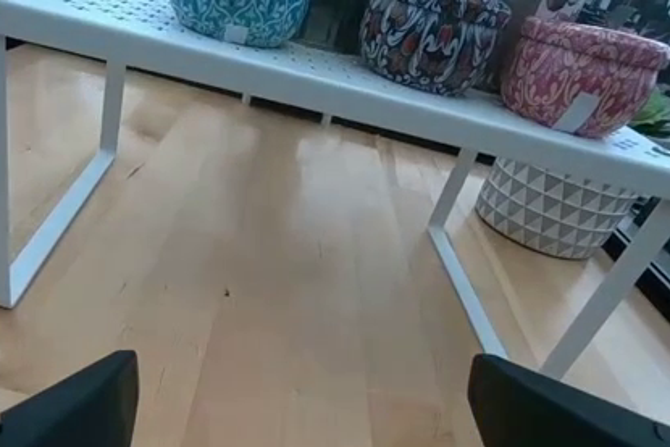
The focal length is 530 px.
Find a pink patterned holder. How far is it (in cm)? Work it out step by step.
Location: (580, 78)
Opposite edges: (512, 58), (647, 96)
Size in the image = sqrt((647 - 512)^2 + (96 - 58)^2) = 140 px
Physical size ≈ 5.6 cm
Distance = focal length * physical size / size in the image = 530 * 5.6 / 140 = 21.2 cm
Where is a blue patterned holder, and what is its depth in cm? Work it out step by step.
Location: (265, 26)
Opposite edges: (181, 24), (301, 24)
Size in the image = 301 - 181 = 120 px
Physical size ≈ 5.0 cm
Distance = focal length * physical size / size in the image = 530 * 5.0 / 120 = 22.1 cm
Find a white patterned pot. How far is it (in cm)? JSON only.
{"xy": [556, 210], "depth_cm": 48.1}
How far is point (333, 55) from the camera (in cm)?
25.3
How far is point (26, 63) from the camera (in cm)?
60.3
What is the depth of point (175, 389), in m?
0.266
